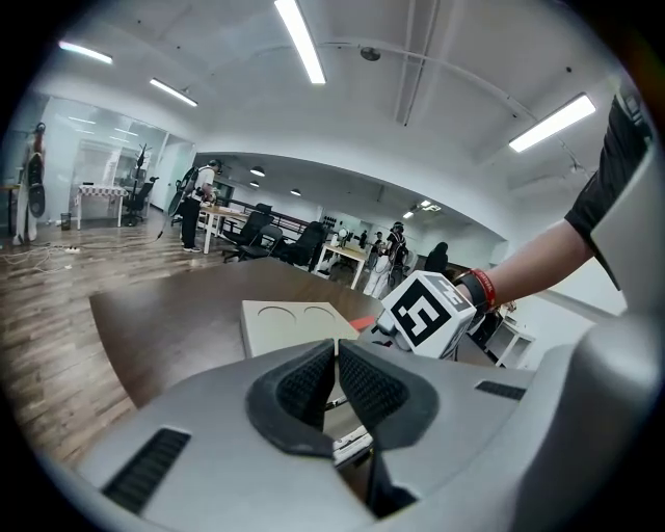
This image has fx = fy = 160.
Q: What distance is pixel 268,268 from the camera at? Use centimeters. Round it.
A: 69 centimeters.
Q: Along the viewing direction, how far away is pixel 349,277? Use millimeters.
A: It's roughly 3884 millimeters from the lens.
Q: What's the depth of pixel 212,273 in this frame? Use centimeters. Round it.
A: About 45 centimeters.
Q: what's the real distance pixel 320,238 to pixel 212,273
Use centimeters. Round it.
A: Estimated: 222 centimeters.
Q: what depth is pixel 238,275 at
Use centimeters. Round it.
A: The camera is 52 centimeters from pixel 238,275.
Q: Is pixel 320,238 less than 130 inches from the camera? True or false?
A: true
